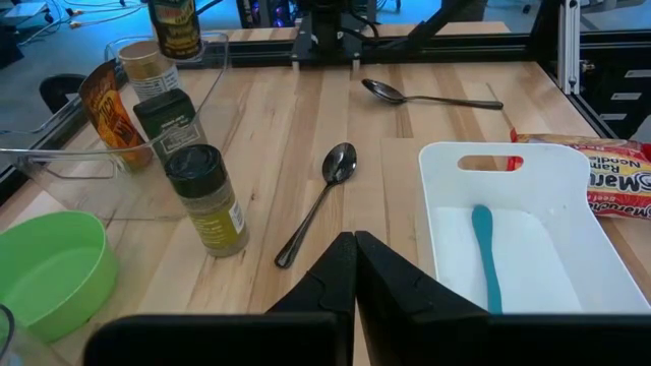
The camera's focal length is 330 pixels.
Width-wise, the dark-lidded spice jar at column 195, row 168 comes in at 39 mm.
From the lens, the packet at column 620, row 157 is about 313 mm away.
Between the dark-lidded spice jar at column 195, row 168 and the spoon at column 340, row 162, the one that lies farther from the camera is the spoon.
